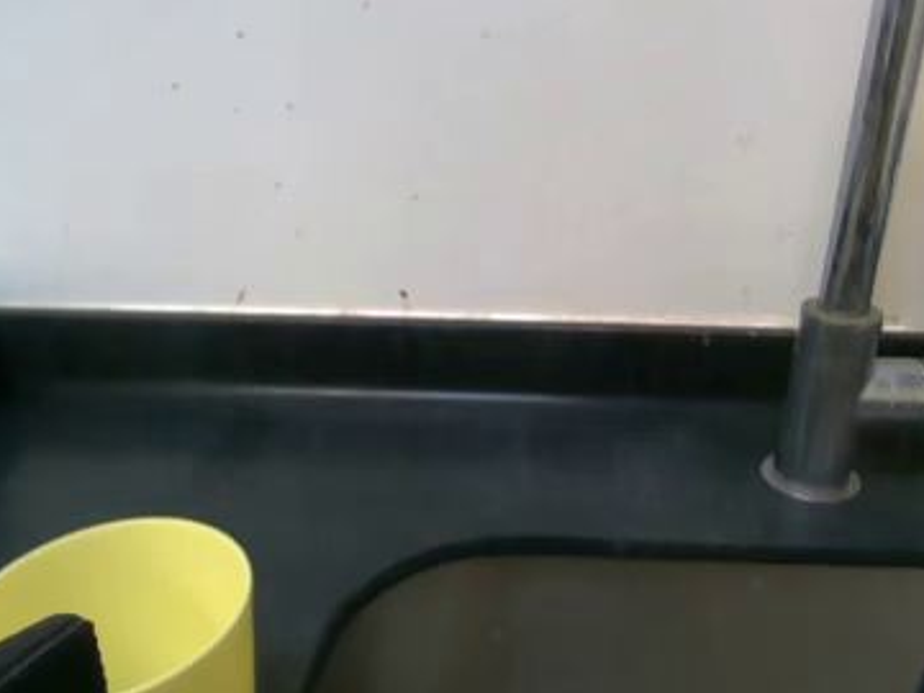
Compared with the jaws, the faucet at (868,198) is off to the right.
For the fingertips to be even with the faucet at (868,198), the arm must advance twenty-eight centimetres.
